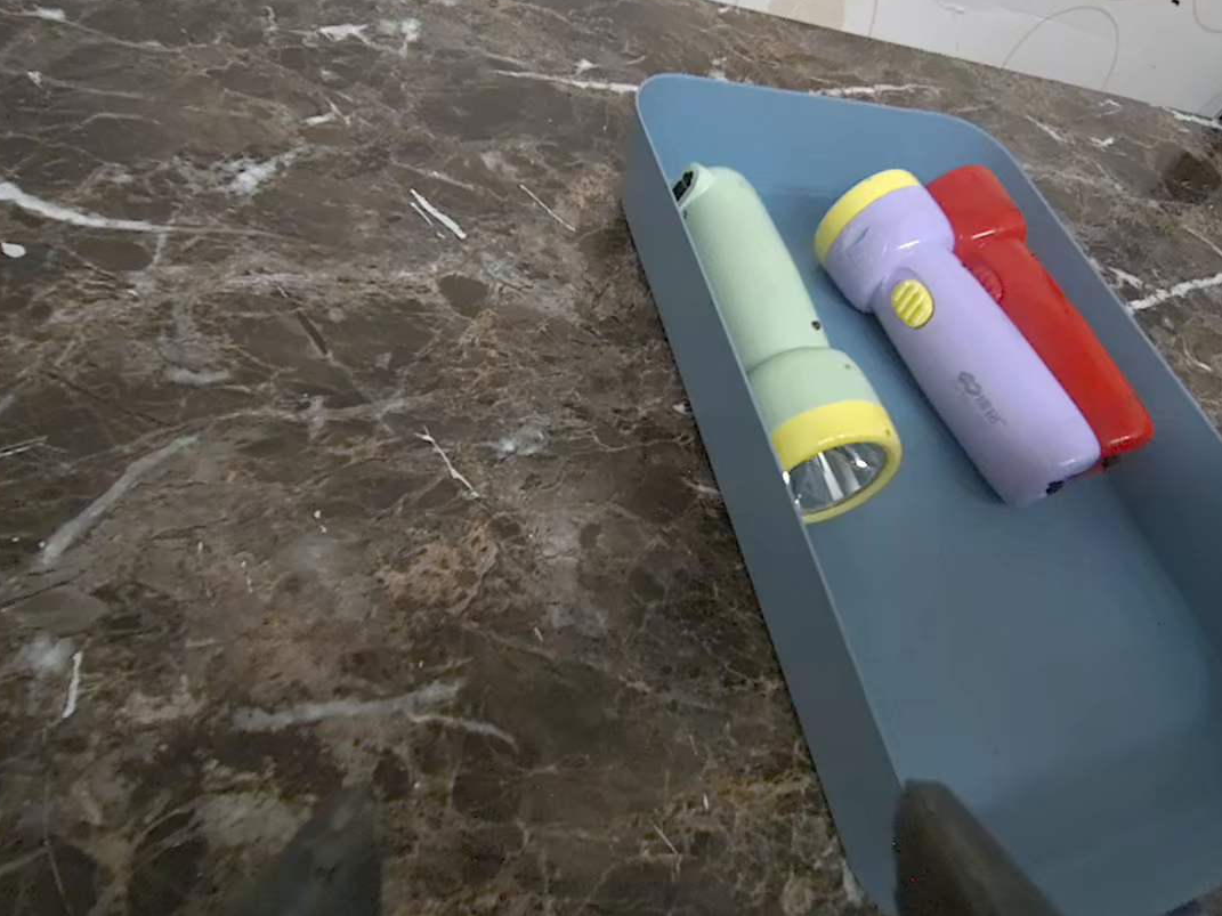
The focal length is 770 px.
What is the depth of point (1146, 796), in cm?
22.4
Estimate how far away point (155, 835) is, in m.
0.149
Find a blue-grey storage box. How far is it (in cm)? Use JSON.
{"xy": [1013, 651], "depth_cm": 23.8}
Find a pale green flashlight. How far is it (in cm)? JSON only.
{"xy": [823, 414], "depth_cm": 20.9}
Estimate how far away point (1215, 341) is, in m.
0.398
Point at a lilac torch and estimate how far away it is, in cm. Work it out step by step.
Location: (884, 243)
Edges: (849, 190), (1055, 490)
Span in pixels = √((1055 - 849)² + (490 - 190)²) = 364 px
Real span ≈ 12.3 cm
Distance = focal length × real span / span in pixels = 770 × 12.3 / 364 = 26.0 cm
